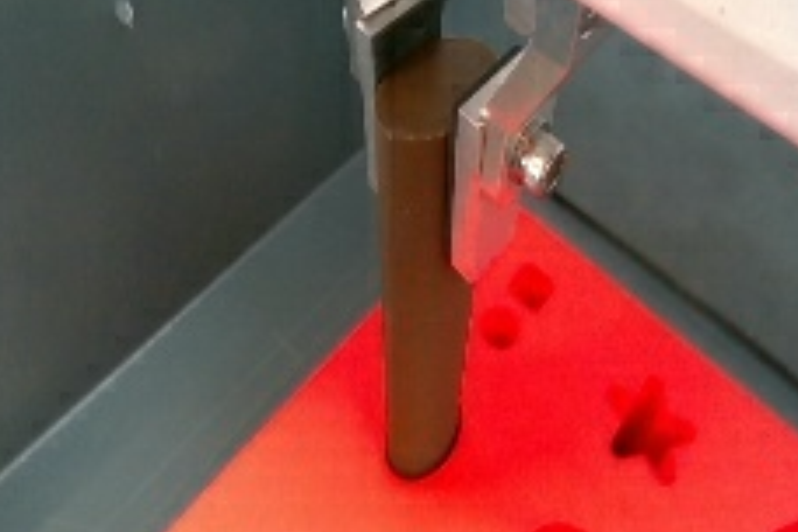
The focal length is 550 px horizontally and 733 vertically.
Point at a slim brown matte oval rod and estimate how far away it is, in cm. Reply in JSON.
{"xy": [425, 299], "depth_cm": 14.7}
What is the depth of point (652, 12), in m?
0.07
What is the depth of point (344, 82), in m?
0.35
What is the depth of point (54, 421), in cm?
27.1
